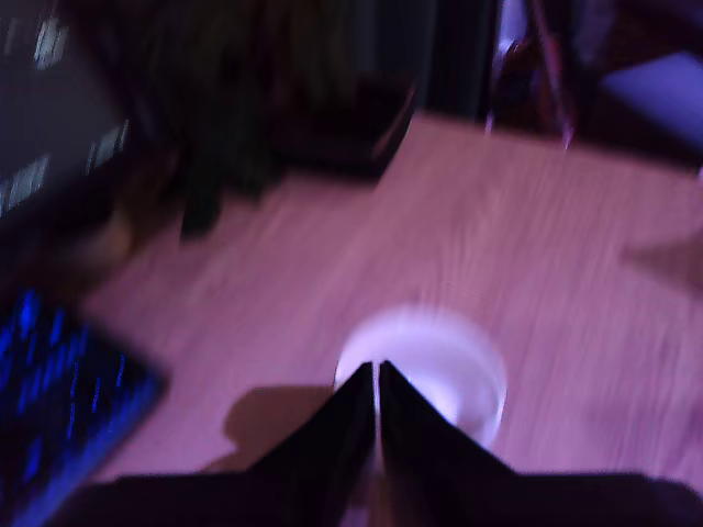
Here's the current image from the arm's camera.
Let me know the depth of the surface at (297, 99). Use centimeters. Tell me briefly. Close to 44.1 centimeters.
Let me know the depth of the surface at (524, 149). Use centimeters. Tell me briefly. Close to 40.0 centimeters.
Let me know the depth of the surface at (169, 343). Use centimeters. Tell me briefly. Close to 30.7 centimeters.
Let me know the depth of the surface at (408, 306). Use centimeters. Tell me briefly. Close to 31.5 centimeters.
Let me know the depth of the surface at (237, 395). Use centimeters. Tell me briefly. Close to 28.3 centimeters.
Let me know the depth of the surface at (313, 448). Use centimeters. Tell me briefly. Close to 8.8 centimeters.
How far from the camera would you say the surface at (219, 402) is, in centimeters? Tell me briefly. About 28.1 centimeters from the camera.
